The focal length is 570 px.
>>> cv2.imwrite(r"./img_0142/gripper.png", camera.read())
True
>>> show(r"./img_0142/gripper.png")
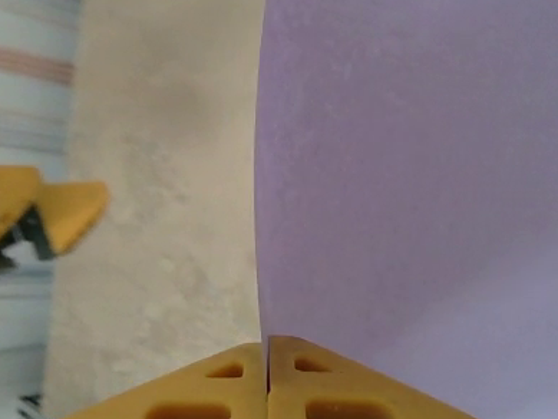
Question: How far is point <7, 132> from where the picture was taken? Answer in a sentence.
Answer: The camera depth at point <7, 132> is 764 mm.

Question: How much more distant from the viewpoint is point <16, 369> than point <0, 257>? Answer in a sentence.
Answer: With point <0, 257> set to zero depth, point <16, 369> sits at 412 mm.

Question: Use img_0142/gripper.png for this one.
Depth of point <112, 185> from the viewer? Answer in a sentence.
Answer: The camera depth at point <112, 185> is 682 mm.

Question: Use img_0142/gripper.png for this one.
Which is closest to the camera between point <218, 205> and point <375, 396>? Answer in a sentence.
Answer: Comparing how far point <218, 205> and point <375, 396> are from the camera, the nearer is point <375, 396>.

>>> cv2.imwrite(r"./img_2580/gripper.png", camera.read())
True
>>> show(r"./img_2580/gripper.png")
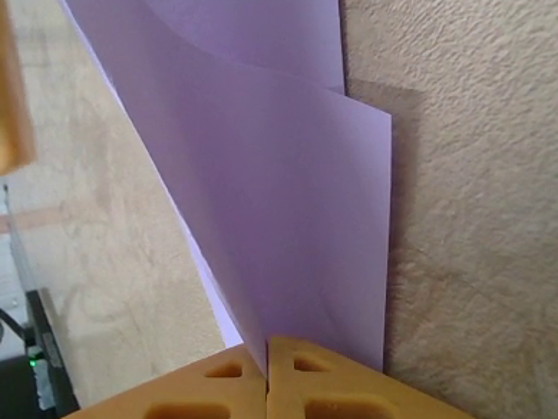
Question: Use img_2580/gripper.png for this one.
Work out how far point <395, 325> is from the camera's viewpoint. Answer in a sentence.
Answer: The depth of point <395, 325> is 81 mm.

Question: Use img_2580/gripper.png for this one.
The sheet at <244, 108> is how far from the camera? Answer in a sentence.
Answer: The camera is separated from the sheet at <244, 108> by 87 mm.

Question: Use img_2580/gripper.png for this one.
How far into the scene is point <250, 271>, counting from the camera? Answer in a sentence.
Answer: The z-distance from the camera to point <250, 271> is 89 mm.

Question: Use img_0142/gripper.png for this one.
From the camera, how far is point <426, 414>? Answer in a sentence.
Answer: The distance between the lens and point <426, 414> is 70 mm.

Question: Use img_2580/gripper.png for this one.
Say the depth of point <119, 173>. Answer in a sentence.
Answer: Relative to the camera, point <119, 173> sits at a depth of 195 mm.

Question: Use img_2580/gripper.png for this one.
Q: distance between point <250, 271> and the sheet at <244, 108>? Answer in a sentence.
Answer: The distance separating point <250, 271> and the sheet at <244, 108> is roughly 25 mm.

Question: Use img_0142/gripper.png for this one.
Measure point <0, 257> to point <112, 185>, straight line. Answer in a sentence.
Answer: The distance separating point <0, 257> and point <112, 185> is roughly 293 mm.

